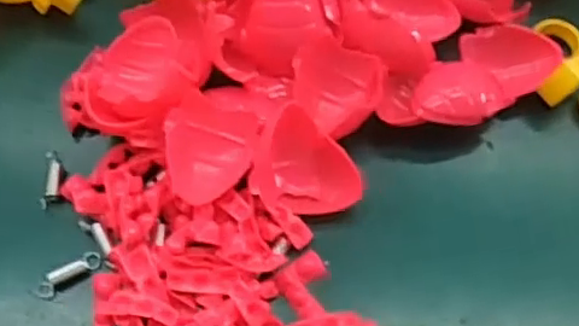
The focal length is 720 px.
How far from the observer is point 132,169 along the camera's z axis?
315mm

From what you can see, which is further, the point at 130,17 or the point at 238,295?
the point at 130,17

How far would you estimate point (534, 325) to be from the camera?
0.976ft

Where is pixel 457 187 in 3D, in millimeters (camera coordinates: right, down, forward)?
(79, 12, 338)

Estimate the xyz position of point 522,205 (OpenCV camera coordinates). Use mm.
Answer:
(108, 20, 331)

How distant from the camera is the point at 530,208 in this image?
32.9 cm

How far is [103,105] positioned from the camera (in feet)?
1.020

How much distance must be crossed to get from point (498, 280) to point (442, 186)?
5.2 cm

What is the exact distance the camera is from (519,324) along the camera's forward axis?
0.299 meters

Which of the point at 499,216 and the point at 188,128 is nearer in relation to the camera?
the point at 188,128

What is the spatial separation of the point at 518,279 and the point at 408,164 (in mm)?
73

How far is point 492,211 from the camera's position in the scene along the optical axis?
1.086 ft

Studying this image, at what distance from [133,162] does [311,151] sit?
0.079 meters

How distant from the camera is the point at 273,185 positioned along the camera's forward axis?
30.6cm

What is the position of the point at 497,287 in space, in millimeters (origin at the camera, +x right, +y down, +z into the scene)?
(90, 54, 310)

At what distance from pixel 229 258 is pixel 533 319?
0.129m

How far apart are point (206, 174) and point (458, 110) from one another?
0.113 meters

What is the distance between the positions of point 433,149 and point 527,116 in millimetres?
52

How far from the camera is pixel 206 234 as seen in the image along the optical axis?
11.66 inches

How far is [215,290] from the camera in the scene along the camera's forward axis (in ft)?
0.958
